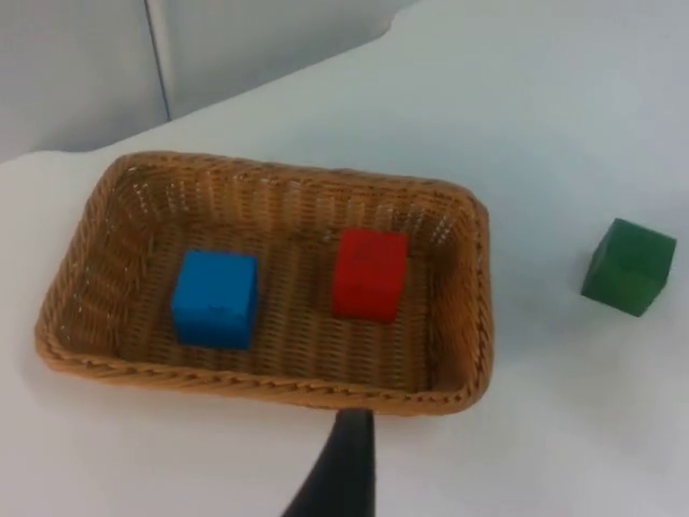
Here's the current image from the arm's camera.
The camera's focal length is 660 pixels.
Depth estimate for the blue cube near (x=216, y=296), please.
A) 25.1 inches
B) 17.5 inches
B)
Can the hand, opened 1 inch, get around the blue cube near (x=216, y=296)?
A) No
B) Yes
A)
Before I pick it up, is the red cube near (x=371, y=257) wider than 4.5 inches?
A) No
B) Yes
A)
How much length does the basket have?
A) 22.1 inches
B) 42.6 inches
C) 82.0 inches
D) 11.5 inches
D)
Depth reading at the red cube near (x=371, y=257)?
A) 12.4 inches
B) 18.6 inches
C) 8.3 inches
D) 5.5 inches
B)
